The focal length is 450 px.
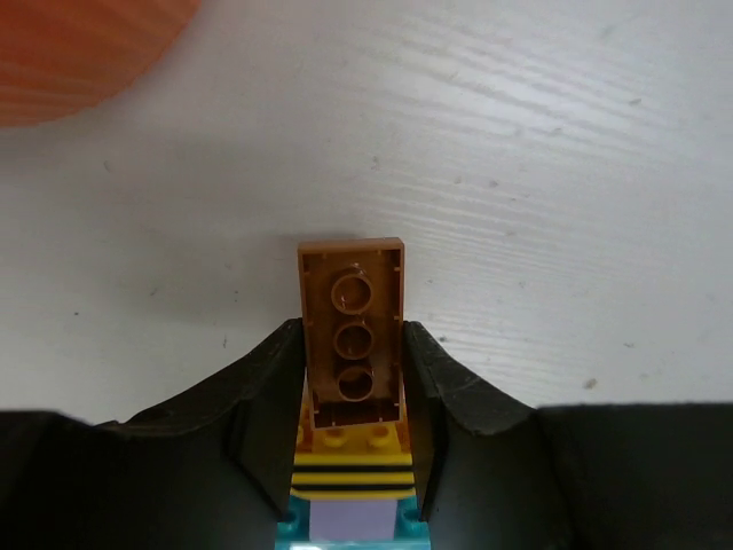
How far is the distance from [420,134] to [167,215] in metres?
0.09

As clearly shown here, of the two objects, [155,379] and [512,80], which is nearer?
[512,80]

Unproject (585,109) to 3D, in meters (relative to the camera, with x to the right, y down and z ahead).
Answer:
(0.076, -0.061, 0.157)

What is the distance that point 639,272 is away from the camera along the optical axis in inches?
7.00

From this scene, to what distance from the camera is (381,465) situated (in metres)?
0.16

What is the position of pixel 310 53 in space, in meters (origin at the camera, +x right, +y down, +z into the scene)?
(-0.019, -0.074, 0.144)

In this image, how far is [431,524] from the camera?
0.08 metres

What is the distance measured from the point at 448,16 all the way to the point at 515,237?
7.9 cm

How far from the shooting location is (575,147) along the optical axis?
0.16m

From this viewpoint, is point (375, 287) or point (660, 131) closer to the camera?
point (375, 287)

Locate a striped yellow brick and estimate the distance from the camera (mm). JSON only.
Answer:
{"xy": [349, 476], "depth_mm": 158}

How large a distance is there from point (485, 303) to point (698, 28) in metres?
0.12

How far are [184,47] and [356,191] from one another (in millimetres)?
71

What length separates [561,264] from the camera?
0.570ft

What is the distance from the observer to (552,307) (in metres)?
0.18

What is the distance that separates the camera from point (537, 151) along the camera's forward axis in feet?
0.52

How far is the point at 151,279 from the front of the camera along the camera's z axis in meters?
0.16
